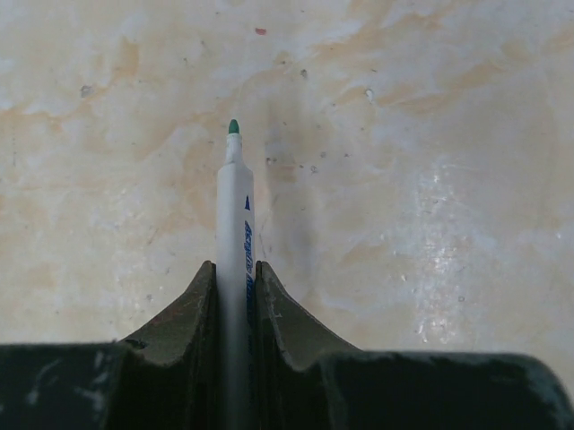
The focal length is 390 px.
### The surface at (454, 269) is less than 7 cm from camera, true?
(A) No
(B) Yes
(A)

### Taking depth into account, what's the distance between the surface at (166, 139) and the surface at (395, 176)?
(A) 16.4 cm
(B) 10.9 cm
(B)

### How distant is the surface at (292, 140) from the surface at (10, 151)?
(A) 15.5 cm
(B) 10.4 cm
(A)

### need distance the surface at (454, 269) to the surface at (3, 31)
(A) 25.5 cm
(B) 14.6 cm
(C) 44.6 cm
(A)

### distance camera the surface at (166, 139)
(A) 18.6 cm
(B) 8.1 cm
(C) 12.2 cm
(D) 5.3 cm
(A)

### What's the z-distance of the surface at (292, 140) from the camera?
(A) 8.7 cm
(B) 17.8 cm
(B)

